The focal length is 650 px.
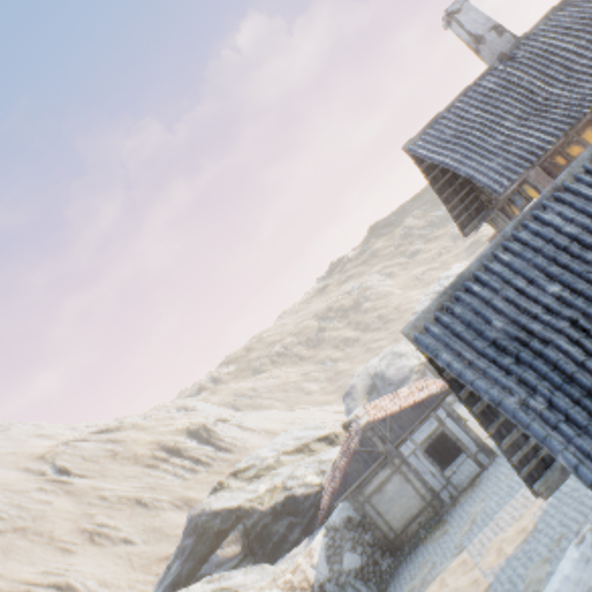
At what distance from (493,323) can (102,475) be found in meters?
70.7

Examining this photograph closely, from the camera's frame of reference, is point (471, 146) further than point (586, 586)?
Yes

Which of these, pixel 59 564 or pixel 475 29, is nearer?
pixel 475 29

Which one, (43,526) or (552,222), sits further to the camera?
(43,526)

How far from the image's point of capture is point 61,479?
7291 centimetres

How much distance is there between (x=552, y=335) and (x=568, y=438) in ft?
3.83

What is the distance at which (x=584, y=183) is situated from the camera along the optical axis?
8.49 meters

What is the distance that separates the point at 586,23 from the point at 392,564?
70.5 ft

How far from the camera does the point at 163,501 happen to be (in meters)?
65.5

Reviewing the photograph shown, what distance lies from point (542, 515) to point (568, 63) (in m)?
13.0

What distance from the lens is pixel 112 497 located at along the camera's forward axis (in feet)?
223

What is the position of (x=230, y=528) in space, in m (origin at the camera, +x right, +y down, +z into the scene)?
(-3.90, 12.68, 41.19)

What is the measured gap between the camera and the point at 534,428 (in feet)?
23.7

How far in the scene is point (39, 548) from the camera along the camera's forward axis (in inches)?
2446

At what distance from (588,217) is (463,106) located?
38.2ft

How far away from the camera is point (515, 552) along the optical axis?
20249 millimetres

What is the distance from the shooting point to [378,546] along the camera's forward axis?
29.1m

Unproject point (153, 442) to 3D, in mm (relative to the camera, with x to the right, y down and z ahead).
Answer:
(-15964, 15120, 76531)

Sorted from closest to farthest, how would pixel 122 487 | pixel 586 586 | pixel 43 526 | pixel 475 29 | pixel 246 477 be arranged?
pixel 586 586
pixel 475 29
pixel 246 477
pixel 43 526
pixel 122 487

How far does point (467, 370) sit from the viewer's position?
8.02 m

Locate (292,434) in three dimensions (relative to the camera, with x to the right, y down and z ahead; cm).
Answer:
(-30, 898, 4866)

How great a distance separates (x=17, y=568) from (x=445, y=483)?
146 ft

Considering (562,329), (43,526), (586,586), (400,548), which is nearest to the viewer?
(562,329)
